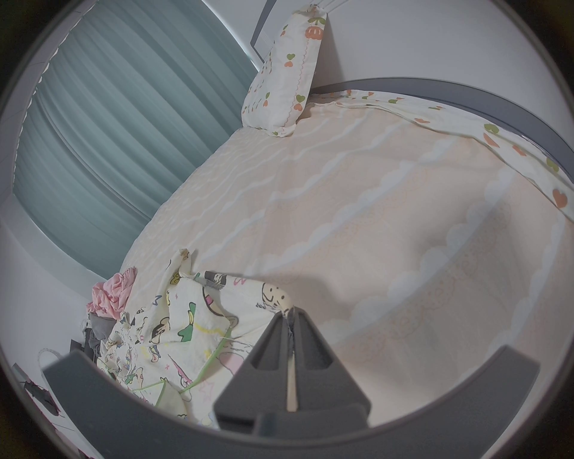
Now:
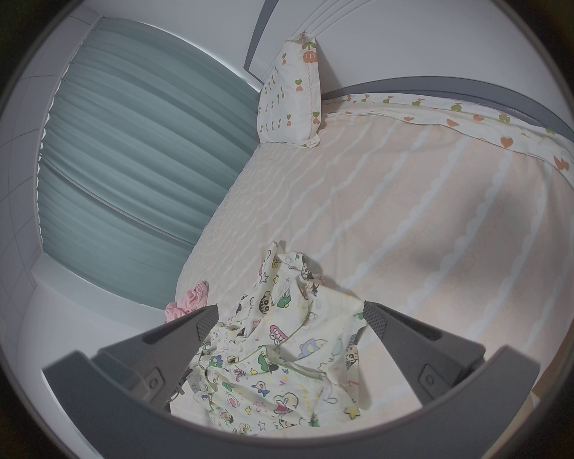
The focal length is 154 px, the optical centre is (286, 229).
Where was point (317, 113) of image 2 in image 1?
[302, 98]
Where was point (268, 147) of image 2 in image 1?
[245, 132]
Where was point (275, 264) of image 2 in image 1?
[175, 281]
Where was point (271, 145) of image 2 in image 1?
[249, 129]
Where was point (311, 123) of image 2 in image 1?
[291, 108]
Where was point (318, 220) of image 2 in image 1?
[238, 239]
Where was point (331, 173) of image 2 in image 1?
[286, 171]
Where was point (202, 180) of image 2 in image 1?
[174, 153]
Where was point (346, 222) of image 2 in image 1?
[268, 260]
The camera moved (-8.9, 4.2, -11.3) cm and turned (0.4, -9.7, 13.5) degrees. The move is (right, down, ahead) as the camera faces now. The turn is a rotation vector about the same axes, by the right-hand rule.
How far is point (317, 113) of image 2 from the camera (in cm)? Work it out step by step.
Match in image 1: (302, 98)
Lens distortion: too large to triangulate
Estimated depth ~ 43.7 cm
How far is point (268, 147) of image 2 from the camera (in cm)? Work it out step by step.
Match in image 1: (245, 132)
Lens distortion: too large to triangulate
Estimated depth ~ 81.5 cm
